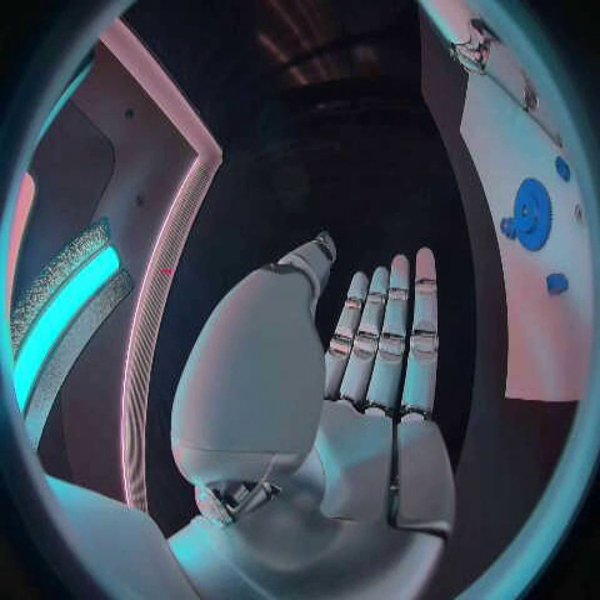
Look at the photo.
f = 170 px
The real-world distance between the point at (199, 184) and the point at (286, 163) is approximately 106 cm.
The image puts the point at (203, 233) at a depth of 124 cm.
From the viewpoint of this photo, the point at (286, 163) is 105 cm away.
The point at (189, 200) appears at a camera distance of 136 cm.
